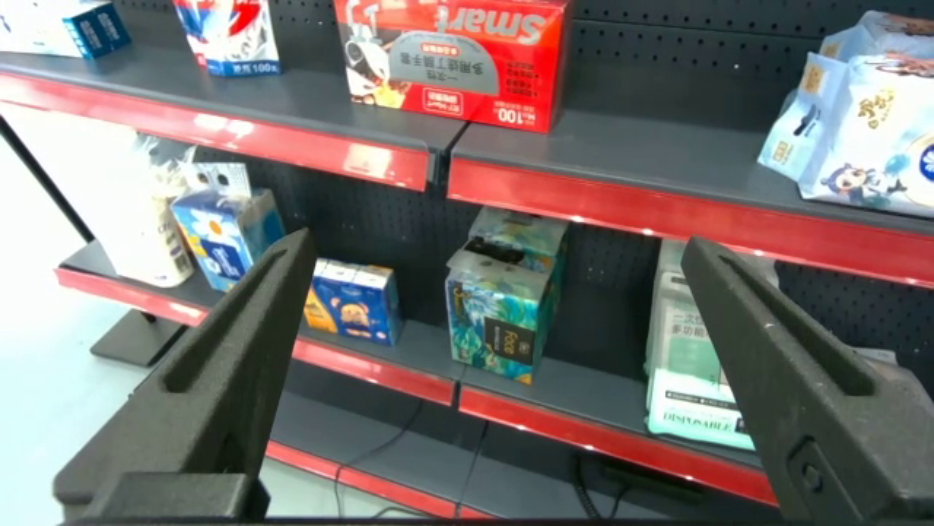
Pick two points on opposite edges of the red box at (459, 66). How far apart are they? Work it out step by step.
Physical size ≈ 22.9 cm
Edge pixels: (348, 66), (562, 66)
Size in pixels = 562 - 348 = 214 px
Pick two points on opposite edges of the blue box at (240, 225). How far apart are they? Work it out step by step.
Physical size ≈ 15.1 cm
Edge pixels: (191, 250), (276, 207)
Size in pixels = sqrt((276 - 191)^2 + (250 - 207)^2) = 95 px
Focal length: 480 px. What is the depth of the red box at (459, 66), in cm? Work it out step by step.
Distance = focal length * physical size / size in pixels = 480 * 22.9 / 214 = 51.4 cm
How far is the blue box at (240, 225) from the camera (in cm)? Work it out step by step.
Distance = focal length * physical size / size in pixels = 480 * 15.1 / 95 = 76.3 cm
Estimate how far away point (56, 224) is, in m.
1.557
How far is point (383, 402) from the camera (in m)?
1.051
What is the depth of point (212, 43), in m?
0.575
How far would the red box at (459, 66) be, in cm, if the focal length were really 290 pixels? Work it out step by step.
Distance = focal length * physical size / size in pixels = 290 * 22.9 / 214 = 31.0 cm
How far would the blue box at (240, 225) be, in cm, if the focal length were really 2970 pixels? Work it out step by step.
Distance = focal length * physical size / size in pixels = 2970 * 15.1 / 95 = 472.1 cm
